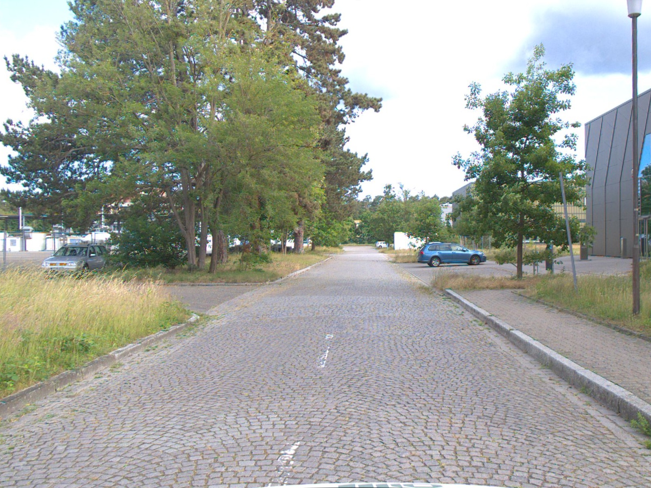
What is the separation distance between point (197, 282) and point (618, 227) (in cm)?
3139

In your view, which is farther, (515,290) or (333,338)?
(515,290)

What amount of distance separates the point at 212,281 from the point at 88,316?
15.5 metres

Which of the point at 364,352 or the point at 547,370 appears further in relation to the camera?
the point at 364,352

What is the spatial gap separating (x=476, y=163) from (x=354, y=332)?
12.2 metres

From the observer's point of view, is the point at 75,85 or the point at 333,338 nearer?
the point at 333,338

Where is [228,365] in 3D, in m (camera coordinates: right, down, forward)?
(-1.23, 1.47, 8.40)

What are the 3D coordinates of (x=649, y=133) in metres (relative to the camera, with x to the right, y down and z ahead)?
(19.83, -6.43, 39.30)

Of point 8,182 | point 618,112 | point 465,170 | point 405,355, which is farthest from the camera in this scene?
point 618,112

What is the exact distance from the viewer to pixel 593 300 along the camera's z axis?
42.9 ft

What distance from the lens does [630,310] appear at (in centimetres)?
1107

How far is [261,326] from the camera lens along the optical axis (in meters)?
12.5

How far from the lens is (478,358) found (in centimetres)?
888

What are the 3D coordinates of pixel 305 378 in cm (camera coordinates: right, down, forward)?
(-23, 144, 741)

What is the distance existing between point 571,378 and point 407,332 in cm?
399

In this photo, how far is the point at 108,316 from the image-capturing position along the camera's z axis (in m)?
10.6

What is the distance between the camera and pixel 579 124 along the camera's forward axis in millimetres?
21623

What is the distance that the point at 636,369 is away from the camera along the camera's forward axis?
7333 millimetres

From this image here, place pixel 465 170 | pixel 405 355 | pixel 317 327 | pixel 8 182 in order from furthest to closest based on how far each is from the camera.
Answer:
pixel 8 182
pixel 465 170
pixel 317 327
pixel 405 355

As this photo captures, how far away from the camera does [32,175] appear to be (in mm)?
31454

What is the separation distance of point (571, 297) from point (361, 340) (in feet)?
20.0

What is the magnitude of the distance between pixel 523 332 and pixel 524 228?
36.8 feet

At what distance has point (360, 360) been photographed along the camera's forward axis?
8505 millimetres
